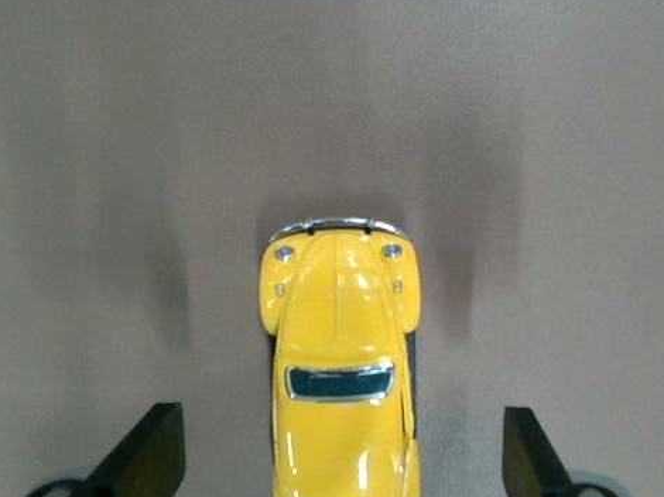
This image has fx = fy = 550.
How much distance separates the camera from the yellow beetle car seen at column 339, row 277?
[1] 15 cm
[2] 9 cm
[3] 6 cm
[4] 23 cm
1
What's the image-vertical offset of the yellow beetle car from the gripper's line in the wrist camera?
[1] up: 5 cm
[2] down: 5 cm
1
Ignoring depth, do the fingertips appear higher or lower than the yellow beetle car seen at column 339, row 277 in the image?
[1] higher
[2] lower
2
